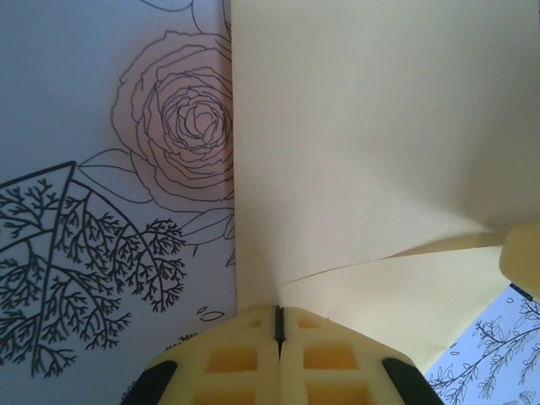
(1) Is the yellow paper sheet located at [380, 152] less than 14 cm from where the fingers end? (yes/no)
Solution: yes
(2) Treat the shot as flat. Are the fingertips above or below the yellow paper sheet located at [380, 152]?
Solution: below
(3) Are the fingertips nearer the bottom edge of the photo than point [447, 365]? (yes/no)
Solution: no
